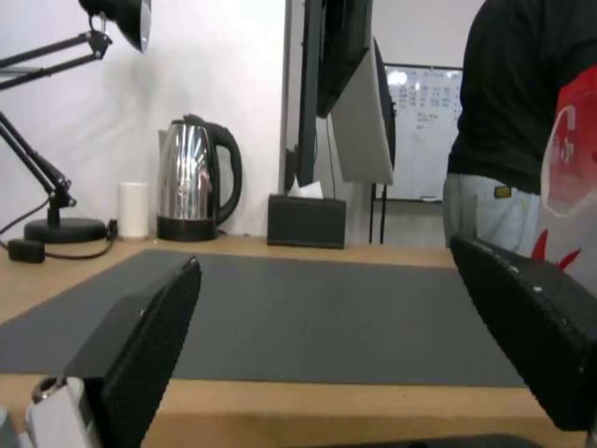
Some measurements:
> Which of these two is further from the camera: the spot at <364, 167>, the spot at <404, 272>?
spot at <364, 167>
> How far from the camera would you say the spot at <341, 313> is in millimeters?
380
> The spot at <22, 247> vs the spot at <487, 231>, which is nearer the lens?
spot at <22, 247>
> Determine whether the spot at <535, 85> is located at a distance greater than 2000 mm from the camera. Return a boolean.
false
